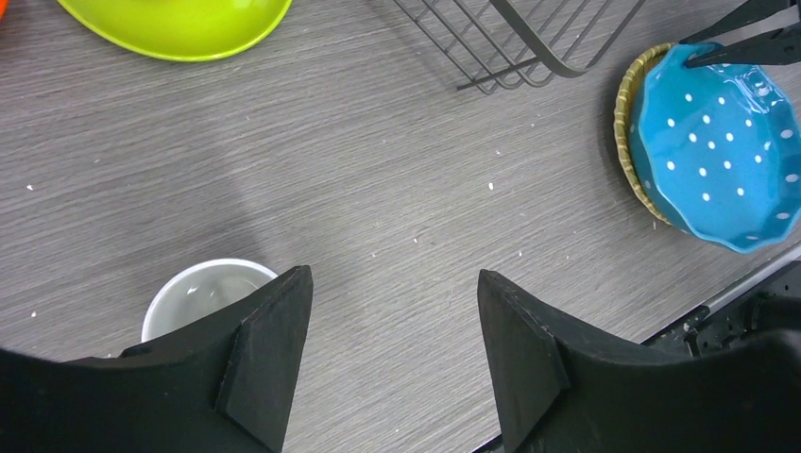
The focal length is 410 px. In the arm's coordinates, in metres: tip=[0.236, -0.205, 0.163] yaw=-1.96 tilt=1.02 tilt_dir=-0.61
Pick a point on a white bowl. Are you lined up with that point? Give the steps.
White bowl: pixel (218, 282)
Spot straight below the gripper: (324, 275)
Gap right in the image: about -0.064 m
Gap up in the image: about -0.002 m
Image right, in the arm's axes = (cos(yaw), sin(yaw)) = (cos(-1.96), sin(-1.96)) = (-0.379, -0.925)
Image up, in the arm's axes = (-sin(yaw), cos(yaw)) = (0.925, -0.379)
Move = gap right * image right + gap up * image up = -0.064 * (-0.379, -0.925) + (-0.002) * (0.925, -0.379) = (0.022, 0.060) m
New position = tip + move = (0.236, -0.205) + (0.022, 0.060) = (0.258, -0.145) m
Distance to move = sqrt(0.022^2 + 0.060^2) = 0.064 m
Lined up (within 0.02 m)? 0.064 >= 0.02, so no
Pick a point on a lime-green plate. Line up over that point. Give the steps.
Lime-green plate: pixel (178, 30)
Spot straight below the gripper: (324, 275)
Gap right in the image: about -0.099 m
Gap up in the image: about 0.156 m
Image right, in the arm's axes = (cos(yaw), sin(yaw)) = (cos(-1.96), sin(-1.96)) = (-0.379, -0.925)
Image up, in the arm's axes = (-sin(yaw), cos(yaw)) = (0.925, -0.379)
Move = gap right * image right + gap up * image up = -0.099 * (-0.379, -0.925) + 0.156 * (0.925, -0.379) = (0.182, 0.032) m
New position = tip + move = (0.236, -0.205) + (0.182, 0.032) = (0.418, -0.173) m
Distance to move = sqrt(0.182^2 + 0.032^2) = 0.185 m
Already lined up (within 0.02 m)? 0.185 >= 0.02, so no
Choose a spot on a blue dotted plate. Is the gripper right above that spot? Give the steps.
Blue dotted plate: pixel (716, 139)
Spot straight below the gripper: (324, 275)
Gap right in the image: about 0.359 m
Gap up in the image: about 0.127 m
Image right, in the arm's axes = (cos(yaw), sin(yaw)) = (cos(-1.96), sin(-1.96)) = (-0.379, -0.925)
Image up, in the arm's axes = (-sin(yaw), cos(yaw)) = (0.925, -0.379)
Move = gap right * image right + gap up * image up = 0.359 * (-0.379, -0.925) + 0.127 * (0.925, -0.379) = (-0.019, -0.380) m
New position = tip + move = (0.236, -0.205) + (-0.019, -0.380) = (0.217, -0.585) m
Distance to move = sqrt((-0.019)^2 + (-0.380)^2) = 0.380 m
Lined up (within 0.02 m)? 0.380 >= 0.02, so no
